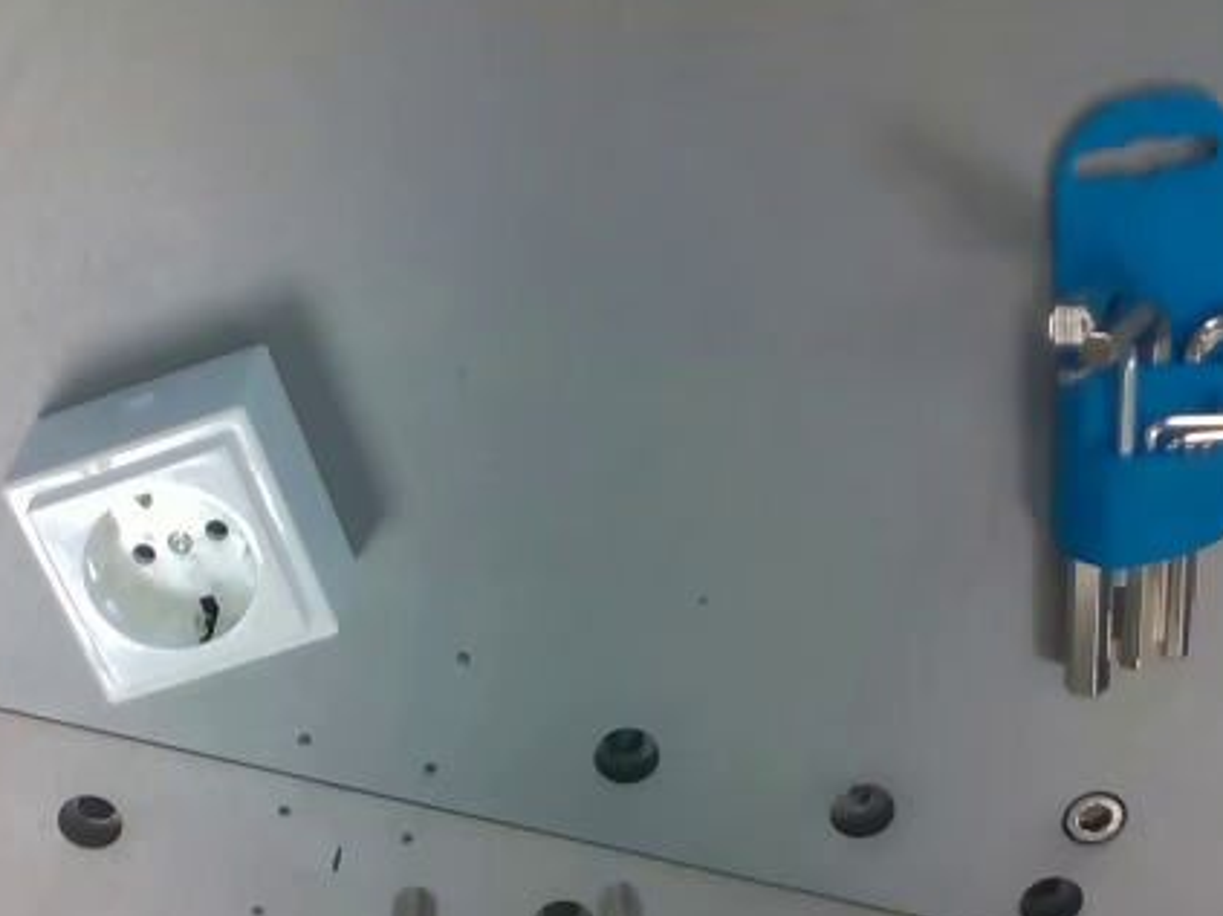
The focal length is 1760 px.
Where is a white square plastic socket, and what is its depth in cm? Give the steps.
Location: (172, 504)
Edges: (132, 388), (225, 665)
Size in pixels = √((225 - 132)² + (665 - 388)²) = 292 px
Physical size ≈ 7.1 cm
Distance from the camera = focal length × physical size / size in pixels = 1760 × 7.1 / 292 = 42.8 cm
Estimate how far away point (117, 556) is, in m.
0.420
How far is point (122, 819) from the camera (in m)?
0.499
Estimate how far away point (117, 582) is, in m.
0.420
